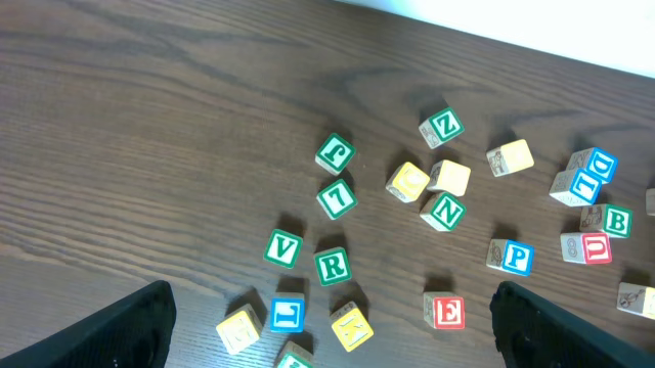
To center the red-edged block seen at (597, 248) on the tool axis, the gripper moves 27.7 centimeters to the right and 13.8 centimeters down.
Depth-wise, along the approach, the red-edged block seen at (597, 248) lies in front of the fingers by 20.6 centimeters.
